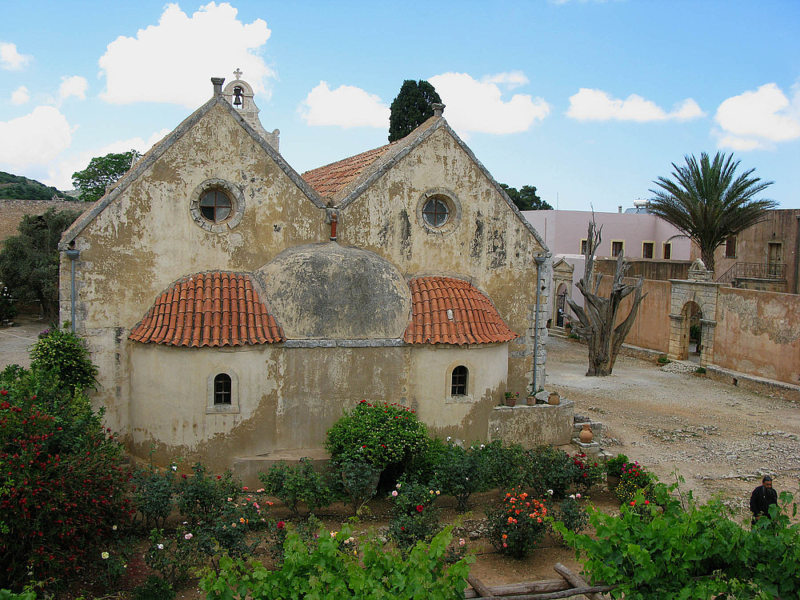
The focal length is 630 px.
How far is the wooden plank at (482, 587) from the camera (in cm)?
798.8
